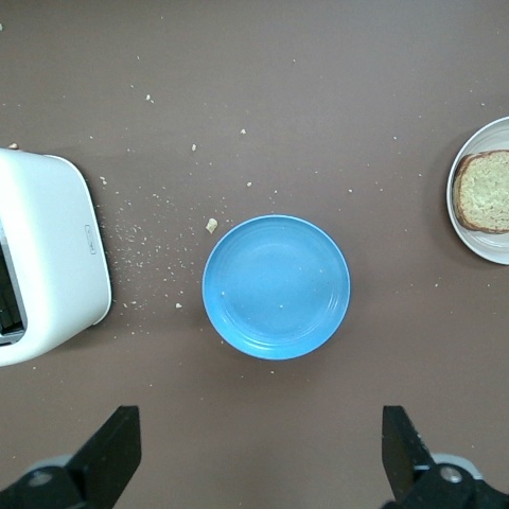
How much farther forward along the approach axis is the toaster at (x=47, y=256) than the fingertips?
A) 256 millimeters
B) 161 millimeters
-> A) 256 millimeters
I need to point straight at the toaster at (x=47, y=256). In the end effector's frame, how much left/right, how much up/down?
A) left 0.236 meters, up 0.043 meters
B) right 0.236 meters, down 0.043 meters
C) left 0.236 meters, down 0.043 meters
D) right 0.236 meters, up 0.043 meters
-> A) left 0.236 meters, up 0.043 meters
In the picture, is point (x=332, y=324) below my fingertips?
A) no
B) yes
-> A) no
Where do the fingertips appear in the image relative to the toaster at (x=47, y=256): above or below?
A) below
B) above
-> A) below
